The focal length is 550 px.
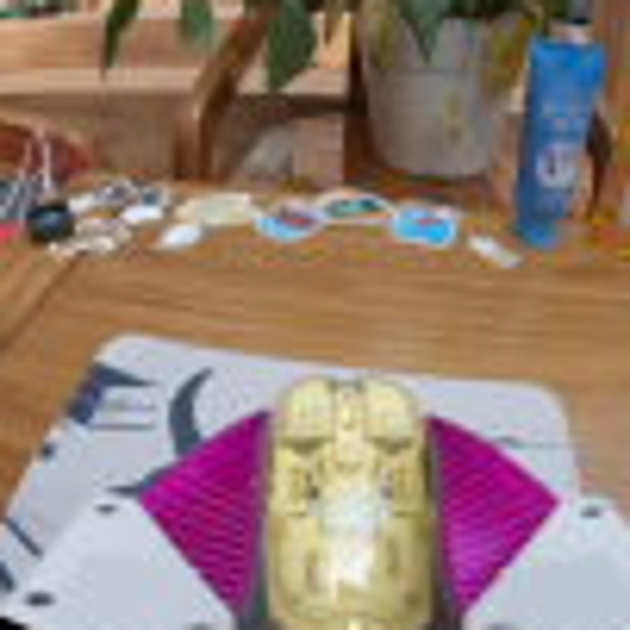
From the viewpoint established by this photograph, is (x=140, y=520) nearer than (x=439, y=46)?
Yes

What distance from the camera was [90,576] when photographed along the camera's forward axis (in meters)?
0.08

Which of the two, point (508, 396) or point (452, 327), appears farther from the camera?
point (452, 327)

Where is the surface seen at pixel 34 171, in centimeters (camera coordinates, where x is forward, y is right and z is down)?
(62.2, -36.6, -17.0)

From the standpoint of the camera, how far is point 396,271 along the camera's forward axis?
0.38 metres

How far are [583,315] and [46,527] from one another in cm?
34.1

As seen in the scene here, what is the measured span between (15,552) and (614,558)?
231mm

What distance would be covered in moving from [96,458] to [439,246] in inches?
11.20

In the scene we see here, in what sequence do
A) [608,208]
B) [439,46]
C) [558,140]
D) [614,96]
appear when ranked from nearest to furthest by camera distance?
[558,140] < [608,208] < [439,46] < [614,96]

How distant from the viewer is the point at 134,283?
36.1 cm

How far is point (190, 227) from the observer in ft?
1.38

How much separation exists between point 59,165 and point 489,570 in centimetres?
66.2

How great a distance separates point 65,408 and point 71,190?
0.885 feet

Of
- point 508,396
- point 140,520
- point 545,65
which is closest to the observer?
point 140,520

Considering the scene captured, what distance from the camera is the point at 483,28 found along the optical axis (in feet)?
2.15

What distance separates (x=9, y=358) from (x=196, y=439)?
0.14 meters

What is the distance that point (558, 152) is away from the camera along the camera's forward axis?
358 mm

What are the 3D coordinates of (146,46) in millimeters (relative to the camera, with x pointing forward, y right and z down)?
(1740, -629, -944)

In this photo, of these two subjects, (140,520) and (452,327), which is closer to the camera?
(140,520)

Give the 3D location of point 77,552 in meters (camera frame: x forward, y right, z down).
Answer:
(0.088, -0.044, 0.046)

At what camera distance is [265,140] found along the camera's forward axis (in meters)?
1.01

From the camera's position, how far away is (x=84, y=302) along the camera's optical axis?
0.34 metres

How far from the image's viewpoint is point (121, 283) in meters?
0.36
